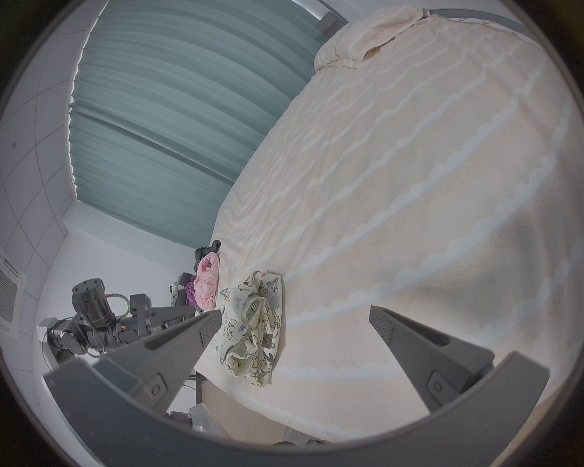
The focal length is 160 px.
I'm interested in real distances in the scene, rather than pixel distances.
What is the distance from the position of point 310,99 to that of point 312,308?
797 millimetres

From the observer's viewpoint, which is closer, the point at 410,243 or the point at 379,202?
the point at 410,243

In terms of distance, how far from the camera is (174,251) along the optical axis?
2164 mm

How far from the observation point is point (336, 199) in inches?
9.79

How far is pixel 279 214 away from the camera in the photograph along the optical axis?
1.263 ft

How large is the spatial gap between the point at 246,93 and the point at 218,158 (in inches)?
26.91

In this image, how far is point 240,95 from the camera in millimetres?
1019

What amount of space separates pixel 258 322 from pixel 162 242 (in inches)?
106.22

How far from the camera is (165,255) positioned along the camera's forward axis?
2.04 meters

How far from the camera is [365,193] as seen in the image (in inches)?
8.12

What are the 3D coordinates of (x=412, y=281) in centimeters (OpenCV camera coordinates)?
(11.6, 4.6, 12.4)

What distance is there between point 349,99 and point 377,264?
408 millimetres

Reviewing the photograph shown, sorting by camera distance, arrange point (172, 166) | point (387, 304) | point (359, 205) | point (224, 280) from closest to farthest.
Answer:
point (387, 304) < point (359, 205) < point (224, 280) < point (172, 166)

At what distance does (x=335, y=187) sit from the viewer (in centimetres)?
26.0

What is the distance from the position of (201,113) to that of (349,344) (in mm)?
1744

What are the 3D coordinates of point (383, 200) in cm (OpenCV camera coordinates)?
(11.7, -4.3, 18.1)

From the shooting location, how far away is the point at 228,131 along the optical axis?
4.093 ft

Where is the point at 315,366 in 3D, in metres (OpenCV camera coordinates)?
(0.030, 0.170, 0.163)

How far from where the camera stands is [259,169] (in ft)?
2.48

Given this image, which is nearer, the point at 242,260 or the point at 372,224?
the point at 372,224

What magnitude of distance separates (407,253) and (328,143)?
29.1cm

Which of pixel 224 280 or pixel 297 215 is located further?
pixel 224 280

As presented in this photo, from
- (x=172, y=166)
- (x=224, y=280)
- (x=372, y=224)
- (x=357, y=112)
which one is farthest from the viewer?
(x=172, y=166)
